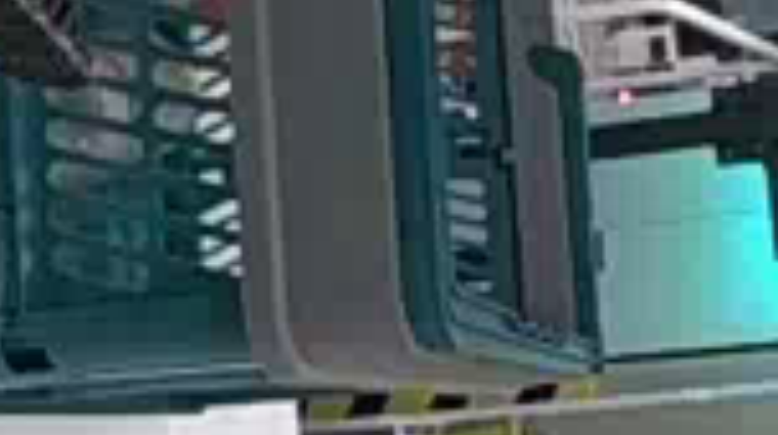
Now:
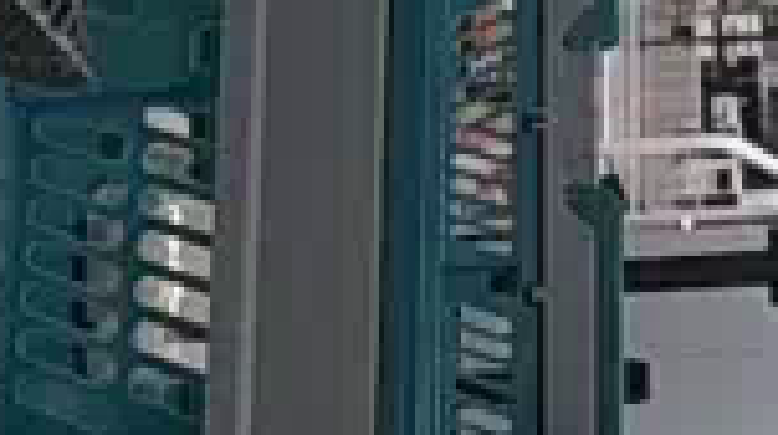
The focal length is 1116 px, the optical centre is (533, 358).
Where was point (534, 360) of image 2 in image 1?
[509, 221]
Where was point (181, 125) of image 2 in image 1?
out of view
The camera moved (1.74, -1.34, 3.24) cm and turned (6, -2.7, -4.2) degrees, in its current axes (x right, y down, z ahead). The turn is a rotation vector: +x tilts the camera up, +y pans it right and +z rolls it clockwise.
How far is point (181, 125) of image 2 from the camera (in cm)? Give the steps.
Same point in image 1: out of view, so can't triangulate
Estimated depth ≈ 31.6 cm
